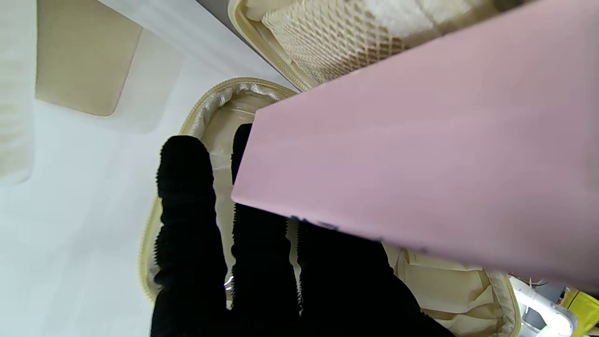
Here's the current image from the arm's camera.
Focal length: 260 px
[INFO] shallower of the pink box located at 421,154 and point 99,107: the pink box located at 421,154
